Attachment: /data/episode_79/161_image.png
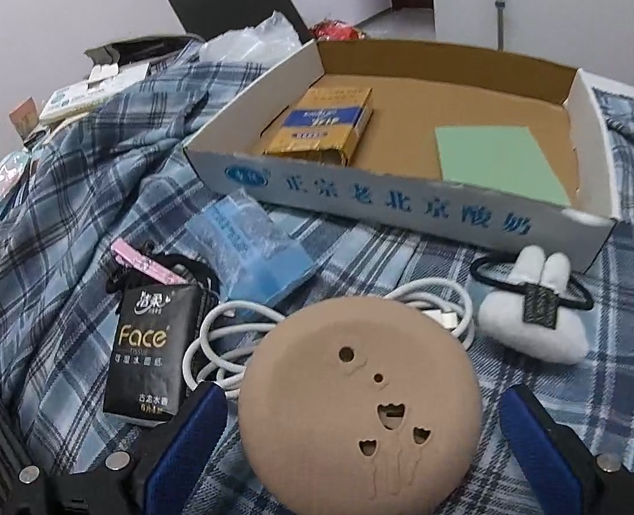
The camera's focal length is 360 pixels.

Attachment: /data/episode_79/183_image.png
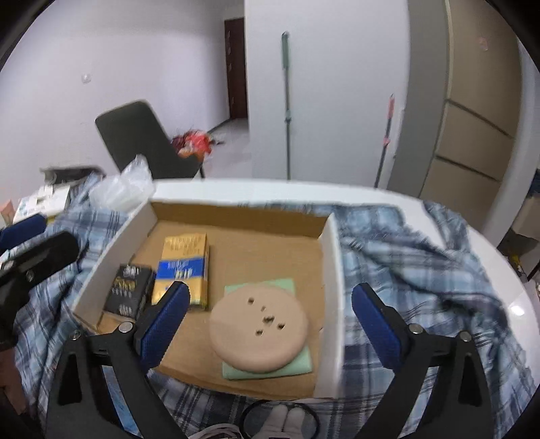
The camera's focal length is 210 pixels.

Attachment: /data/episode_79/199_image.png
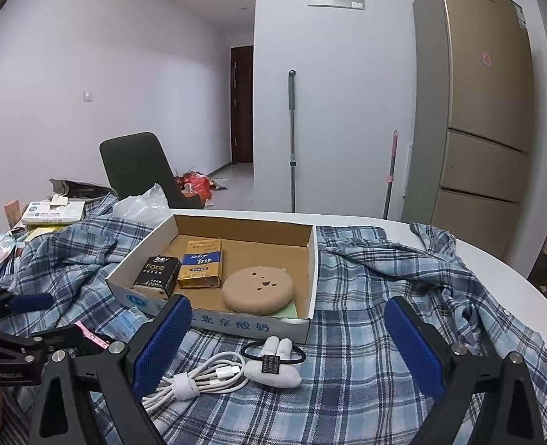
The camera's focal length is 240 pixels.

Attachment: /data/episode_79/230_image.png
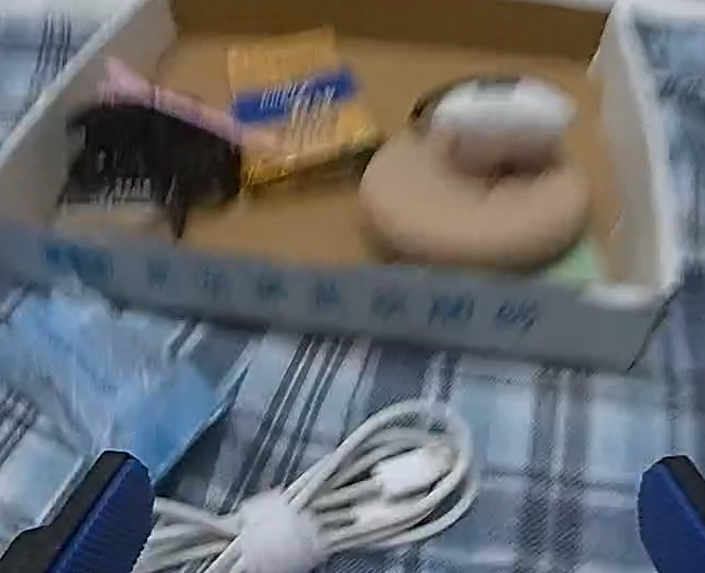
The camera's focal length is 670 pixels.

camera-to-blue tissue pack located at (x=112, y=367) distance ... 184 mm
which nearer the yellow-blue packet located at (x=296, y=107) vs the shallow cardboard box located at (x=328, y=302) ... The shallow cardboard box
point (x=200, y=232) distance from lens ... 255 mm
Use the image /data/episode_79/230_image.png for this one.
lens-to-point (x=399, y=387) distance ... 207 mm
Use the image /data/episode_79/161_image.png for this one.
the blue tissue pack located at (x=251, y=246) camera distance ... 161 mm
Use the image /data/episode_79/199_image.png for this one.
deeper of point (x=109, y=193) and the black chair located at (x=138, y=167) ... The black chair located at (x=138, y=167)
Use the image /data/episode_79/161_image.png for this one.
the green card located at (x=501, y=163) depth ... 189 mm
